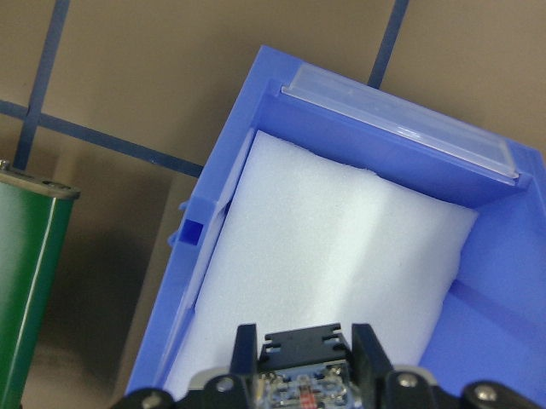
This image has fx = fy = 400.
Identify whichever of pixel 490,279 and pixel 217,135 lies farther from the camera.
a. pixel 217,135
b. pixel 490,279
a. pixel 217,135
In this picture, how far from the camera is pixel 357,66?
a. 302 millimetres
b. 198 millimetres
a. 302 millimetres
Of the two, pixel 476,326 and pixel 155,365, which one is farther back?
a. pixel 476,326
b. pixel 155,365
a. pixel 476,326
